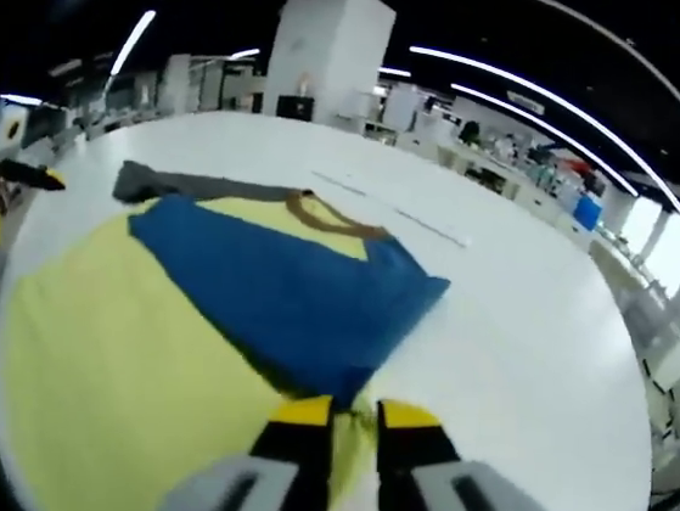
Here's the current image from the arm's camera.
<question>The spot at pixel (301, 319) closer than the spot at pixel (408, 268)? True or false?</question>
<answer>True.</answer>
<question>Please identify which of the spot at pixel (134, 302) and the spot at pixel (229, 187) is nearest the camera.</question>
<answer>The spot at pixel (134, 302).</answer>
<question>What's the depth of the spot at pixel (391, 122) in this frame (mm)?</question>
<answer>Roughly 2181 mm.</answer>
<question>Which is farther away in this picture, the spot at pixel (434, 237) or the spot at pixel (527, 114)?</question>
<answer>The spot at pixel (527, 114).</answer>
